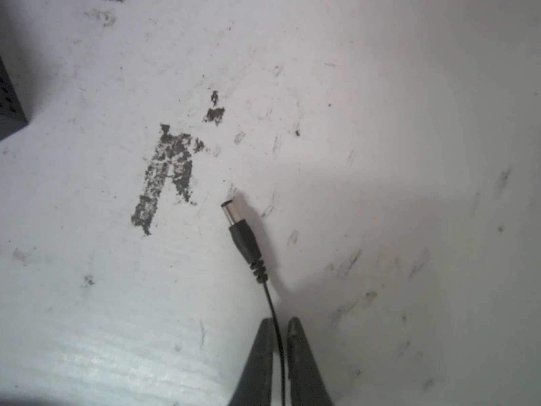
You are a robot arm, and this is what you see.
What depth would a depth sensor at the camera report for the point at (286, 242), in centimetres? Answer in JSON. Answer: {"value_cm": 10.0}
What depth would a depth sensor at the camera report for the point at (49, 25), in centimetres? Answer in JSON. Answer: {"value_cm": 11.7}
What depth would a depth sensor at the camera report for the point at (257, 207), in centimetres? Answer in JSON. Answer: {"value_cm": 10.2}
